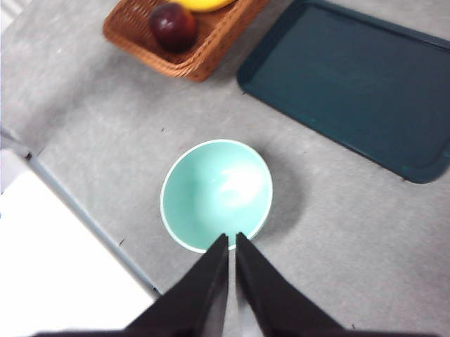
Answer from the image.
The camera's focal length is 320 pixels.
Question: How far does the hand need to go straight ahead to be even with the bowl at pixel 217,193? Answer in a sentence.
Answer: The bowl at pixel 217,193 lies ahead of the gripper tips, along the gripper axis, by 0.237 m.

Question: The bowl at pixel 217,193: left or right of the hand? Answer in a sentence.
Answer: In this image, the bowl at pixel 217,193 sits on the gripper's left.

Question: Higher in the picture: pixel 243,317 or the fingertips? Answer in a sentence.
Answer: In the picture, the fingertips appear higher than pixel 243,317.

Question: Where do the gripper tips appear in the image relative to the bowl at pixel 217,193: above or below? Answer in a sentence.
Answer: The gripper tips appear below the bowl at pixel 217,193 in the image.

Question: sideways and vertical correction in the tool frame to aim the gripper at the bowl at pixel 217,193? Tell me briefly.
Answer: You'd move 0.016 m to the left and 0.094 m down.

